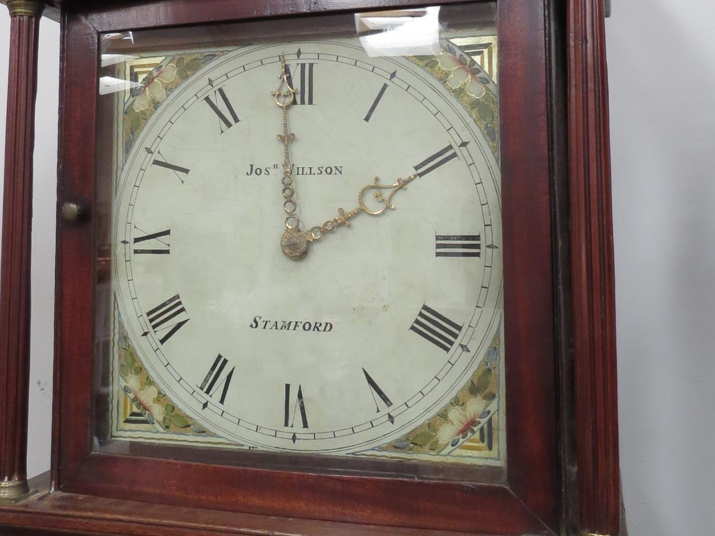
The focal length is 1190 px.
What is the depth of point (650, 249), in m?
1.259
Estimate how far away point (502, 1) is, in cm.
91.2
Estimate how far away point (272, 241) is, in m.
0.954
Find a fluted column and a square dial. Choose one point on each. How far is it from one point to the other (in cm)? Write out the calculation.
Fluted column: pixel (591, 255), depth ~ 86.9 cm
Square dial: pixel (303, 237), depth ~ 94.4 cm
Difference across the image ~ 21.1 cm
Depth difference = 94.4 - 86.9 = 7.5 cm
Distance = sqrt(difference across the image**2 + depth difference**2) = sqrt(21.1**2 + 7.5**2) = 22.4 cm
